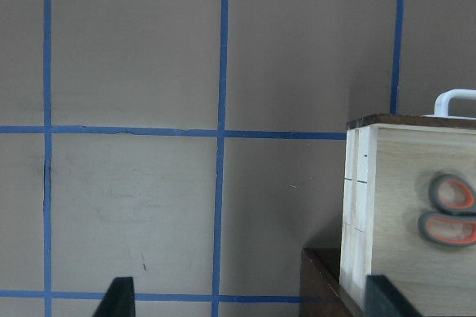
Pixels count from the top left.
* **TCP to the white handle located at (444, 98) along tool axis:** 0.235 meters
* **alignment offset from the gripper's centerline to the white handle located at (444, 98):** 0.221 meters right, 0.085 meters up
